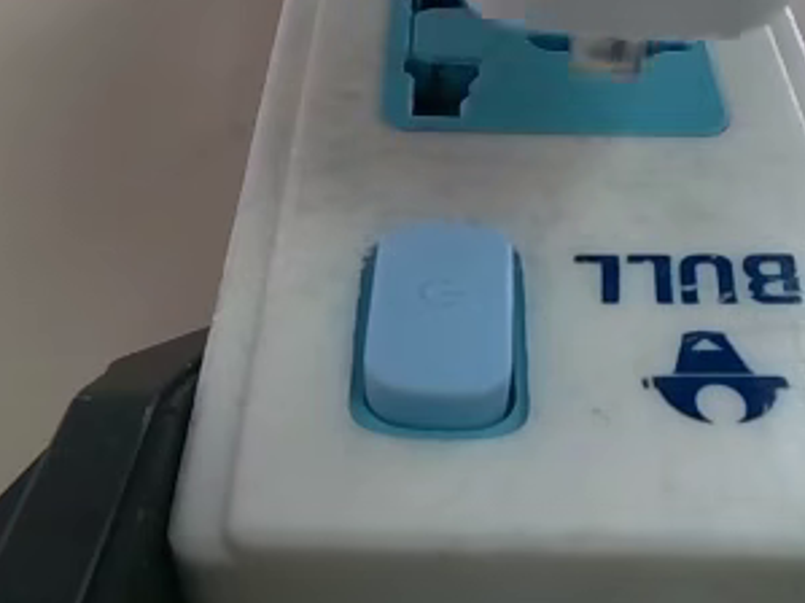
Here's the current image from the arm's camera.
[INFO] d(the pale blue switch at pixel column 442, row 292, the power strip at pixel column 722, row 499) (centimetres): 2.5
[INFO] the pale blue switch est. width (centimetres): 1.1
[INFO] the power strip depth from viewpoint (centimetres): 7.3
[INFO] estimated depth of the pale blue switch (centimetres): 7.9
